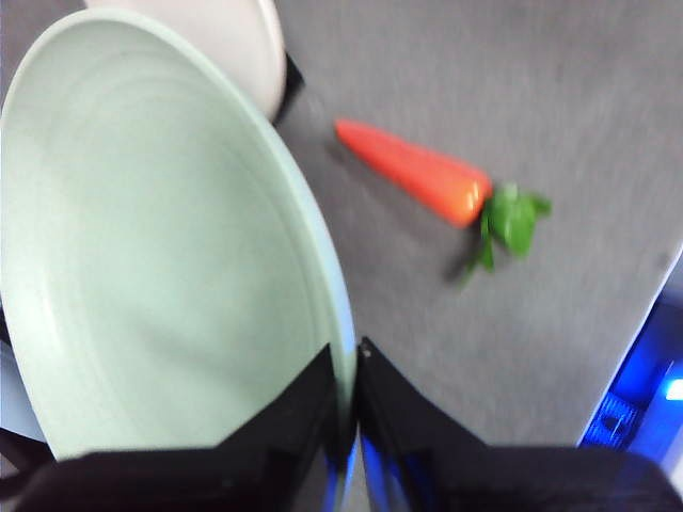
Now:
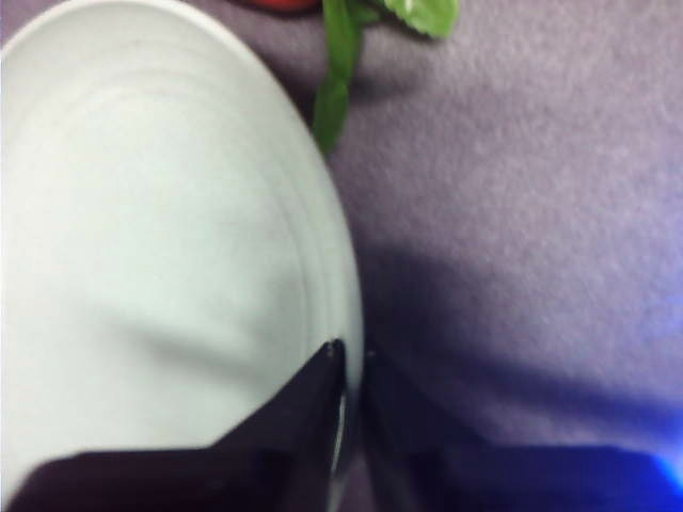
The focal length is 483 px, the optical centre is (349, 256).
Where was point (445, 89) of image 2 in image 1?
[517, 271]
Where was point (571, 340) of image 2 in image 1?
[549, 381]
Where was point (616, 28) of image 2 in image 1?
[586, 269]
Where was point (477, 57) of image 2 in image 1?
[532, 262]
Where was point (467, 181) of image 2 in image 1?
[519, 310]
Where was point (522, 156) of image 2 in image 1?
[543, 306]
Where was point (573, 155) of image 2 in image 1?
[562, 311]
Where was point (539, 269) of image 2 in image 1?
[542, 351]
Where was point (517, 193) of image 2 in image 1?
[538, 320]
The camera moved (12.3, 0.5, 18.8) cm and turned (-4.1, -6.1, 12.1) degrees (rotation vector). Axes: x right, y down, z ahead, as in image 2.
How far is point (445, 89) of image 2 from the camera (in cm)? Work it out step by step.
In image 1: (517, 271)
Lens distortion: small
Corrected for the turn = (517, 271) rotated by (4.1, 6.1, -12.1) degrees = (573, 194)
Shift in x = 573 − 445 = 128 px
Pixels from centre = 573 − 349 = 224 px
Depth = (focal length × move right − pixels from centre × move ahead) ÷ shift = (483 × 12.3 − 224 × 18.8) ÷ 128 = (5940.9 − 4211.2) ÷ 128 = 1729.7 ÷ 128 = 13.5 cm
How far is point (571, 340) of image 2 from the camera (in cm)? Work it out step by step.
In image 1: (549, 381)
Lens distortion: small
Corrected for the turn = (549, 381) rotated by (4.1, 6.1, -12.1) degrees = (628, 299)
Shift in x = 628 − 571 = 57 px
Pixels from centre = 628 − 349 = 279 px
Depth = (focal length × move right − pixels from centre × move ahead) ÷ shift = (483 × 12.3 − 279 × 18.8) ÷ 57 = (5940.9 − 5245.2) ÷ 57 = 695.7 ÷ 57 = 12.2 cm
